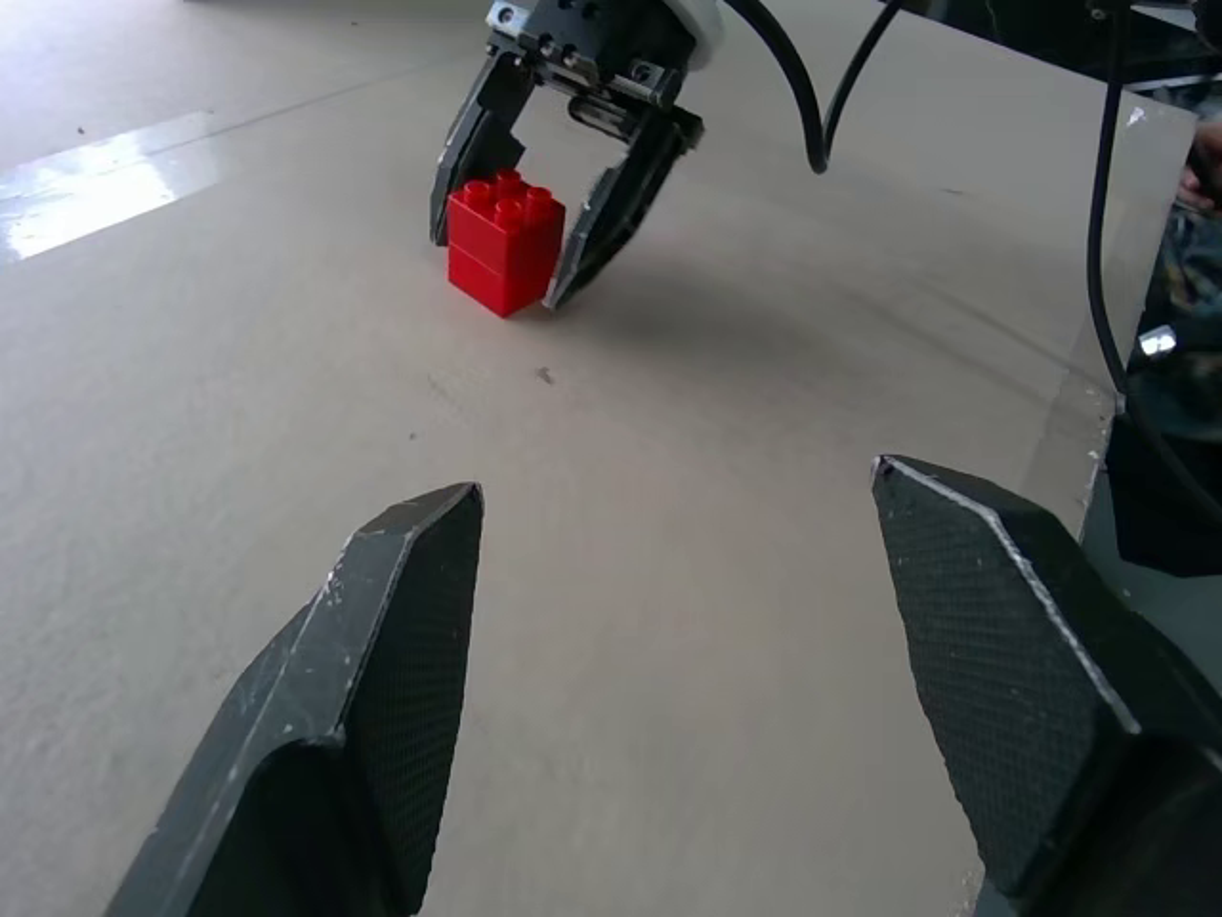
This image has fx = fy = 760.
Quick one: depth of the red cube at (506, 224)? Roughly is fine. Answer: approximately 26 cm
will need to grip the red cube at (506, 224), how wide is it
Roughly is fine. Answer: approximately 4 cm
